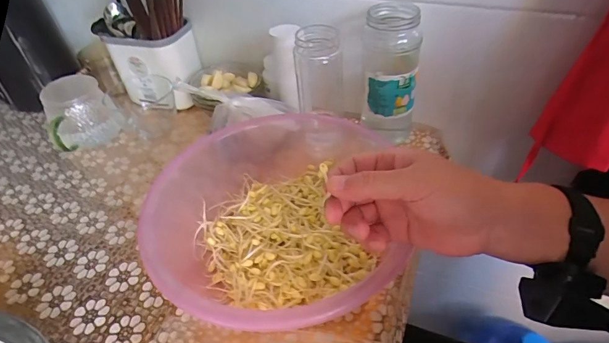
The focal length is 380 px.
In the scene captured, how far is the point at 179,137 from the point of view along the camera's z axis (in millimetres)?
632

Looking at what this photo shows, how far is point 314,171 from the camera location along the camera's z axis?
504mm

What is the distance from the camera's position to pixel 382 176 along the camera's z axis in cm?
28.5

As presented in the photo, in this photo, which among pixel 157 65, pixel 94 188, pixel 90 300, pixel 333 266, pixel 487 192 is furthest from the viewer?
pixel 157 65

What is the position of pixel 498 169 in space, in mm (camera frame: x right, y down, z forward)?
(302, -2, 576)

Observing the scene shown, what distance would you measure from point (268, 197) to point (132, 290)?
0.19 m

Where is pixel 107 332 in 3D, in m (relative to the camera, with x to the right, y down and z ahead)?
(-0.205, 0.168, 0.397)

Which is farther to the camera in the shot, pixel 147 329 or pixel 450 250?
pixel 147 329

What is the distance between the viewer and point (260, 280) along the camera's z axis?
0.39 meters

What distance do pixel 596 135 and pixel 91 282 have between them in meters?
0.60

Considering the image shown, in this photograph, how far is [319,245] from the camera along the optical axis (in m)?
0.40

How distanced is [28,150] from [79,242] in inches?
10.11

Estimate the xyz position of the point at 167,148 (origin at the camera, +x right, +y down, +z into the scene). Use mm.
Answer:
(-222, -38, 615)

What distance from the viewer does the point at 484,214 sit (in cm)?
27.1

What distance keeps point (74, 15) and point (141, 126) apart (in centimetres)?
30.8

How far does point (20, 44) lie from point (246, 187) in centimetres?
51.8

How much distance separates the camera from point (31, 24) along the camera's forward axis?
66.8 cm

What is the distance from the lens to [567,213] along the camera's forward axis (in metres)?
0.28

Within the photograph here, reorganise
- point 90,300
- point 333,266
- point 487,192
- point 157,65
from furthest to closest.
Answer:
point 157,65, point 90,300, point 333,266, point 487,192

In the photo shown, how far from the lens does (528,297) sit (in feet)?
0.90

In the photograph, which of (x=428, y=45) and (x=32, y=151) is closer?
(x=428, y=45)

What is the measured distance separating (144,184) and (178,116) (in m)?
0.16

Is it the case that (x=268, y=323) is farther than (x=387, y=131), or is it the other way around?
(x=387, y=131)
